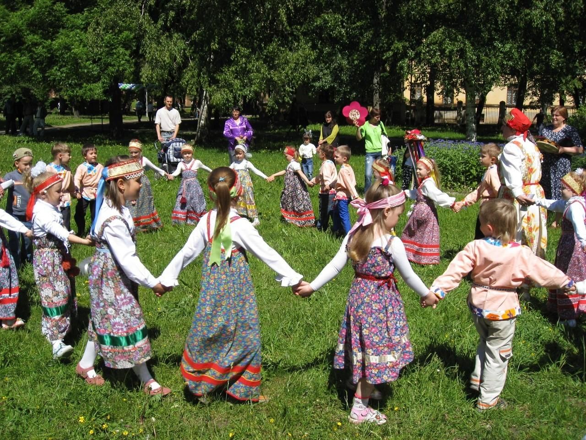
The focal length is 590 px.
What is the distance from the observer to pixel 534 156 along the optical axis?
6488 millimetres

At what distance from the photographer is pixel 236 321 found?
427 centimetres

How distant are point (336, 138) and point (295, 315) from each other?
11.4m

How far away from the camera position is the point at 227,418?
4344mm

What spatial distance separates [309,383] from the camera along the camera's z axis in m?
4.75

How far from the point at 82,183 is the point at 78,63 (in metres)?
13.7

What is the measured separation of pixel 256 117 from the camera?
44125mm

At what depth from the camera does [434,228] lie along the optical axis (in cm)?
769

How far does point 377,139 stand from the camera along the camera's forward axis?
11922mm

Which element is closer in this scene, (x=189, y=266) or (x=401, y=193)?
(x=401, y=193)

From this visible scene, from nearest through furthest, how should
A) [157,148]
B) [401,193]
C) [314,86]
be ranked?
1. [401,193]
2. [157,148]
3. [314,86]

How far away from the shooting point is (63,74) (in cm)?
2059

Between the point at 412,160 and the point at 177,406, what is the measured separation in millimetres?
5435

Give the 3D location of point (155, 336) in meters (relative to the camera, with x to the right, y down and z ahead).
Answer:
(-1.32, 1.11, 5.62)

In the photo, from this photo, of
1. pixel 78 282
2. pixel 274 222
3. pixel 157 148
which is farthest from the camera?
pixel 157 148

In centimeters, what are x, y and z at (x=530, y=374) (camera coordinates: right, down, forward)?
(202, 131, 497)

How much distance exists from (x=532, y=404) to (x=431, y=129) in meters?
30.0

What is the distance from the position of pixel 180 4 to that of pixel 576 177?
17426 mm

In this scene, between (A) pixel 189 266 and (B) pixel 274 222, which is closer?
(A) pixel 189 266

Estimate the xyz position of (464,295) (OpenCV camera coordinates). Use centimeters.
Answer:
(192, 84, 653)

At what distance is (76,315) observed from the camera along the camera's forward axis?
570 centimetres

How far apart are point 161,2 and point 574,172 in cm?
1913

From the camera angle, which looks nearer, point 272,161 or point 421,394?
point 421,394
